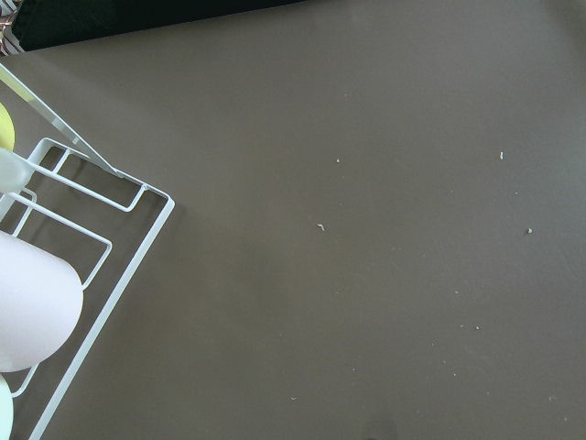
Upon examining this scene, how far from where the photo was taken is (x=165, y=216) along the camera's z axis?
366 mm

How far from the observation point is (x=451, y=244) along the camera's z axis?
36.3cm

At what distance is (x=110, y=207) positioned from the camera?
1.211 feet

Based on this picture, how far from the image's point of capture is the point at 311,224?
14.47 inches

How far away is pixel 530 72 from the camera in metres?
0.408

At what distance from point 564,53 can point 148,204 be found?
42.1cm

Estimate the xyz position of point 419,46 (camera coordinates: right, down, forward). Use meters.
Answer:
(0.124, -0.172, 0.416)

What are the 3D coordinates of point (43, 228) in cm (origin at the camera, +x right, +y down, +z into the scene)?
(-21.4, 0.5, 36.4)

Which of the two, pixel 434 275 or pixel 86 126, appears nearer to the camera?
pixel 434 275

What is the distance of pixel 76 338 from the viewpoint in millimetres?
339

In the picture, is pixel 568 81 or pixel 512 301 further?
pixel 568 81

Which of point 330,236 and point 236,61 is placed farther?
point 236,61

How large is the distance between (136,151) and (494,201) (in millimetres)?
321

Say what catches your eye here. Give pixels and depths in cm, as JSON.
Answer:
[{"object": "cup rack", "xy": [82, 238], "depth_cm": 36.0}]

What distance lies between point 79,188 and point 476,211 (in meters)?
0.341

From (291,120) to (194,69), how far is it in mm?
108

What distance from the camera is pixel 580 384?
33.2cm

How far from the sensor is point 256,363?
0.336 metres
